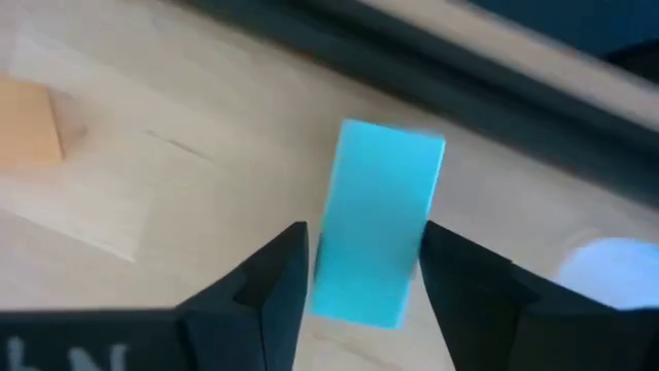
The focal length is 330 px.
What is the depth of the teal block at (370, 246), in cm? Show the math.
Real span ≈ 5.9 cm
Endpoints: (356, 321), (394, 128)
Span in the image = √((394 - 356)² + (321 - 128)²) = 197 px
Depth = focal length × real span / span in the image = 330 × 5.9 / 197 = 9.9 cm
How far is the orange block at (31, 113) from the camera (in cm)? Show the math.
Real span ≈ 3.3 cm
Endpoints: (31, 82), (31, 167)
Span in the image = 167 - 82 = 85 px
Depth = focal length × real span / span in the image = 330 × 3.3 / 85 = 12.8 cm
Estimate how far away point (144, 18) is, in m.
0.122
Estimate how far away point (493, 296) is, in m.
0.065
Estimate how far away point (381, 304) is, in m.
0.101
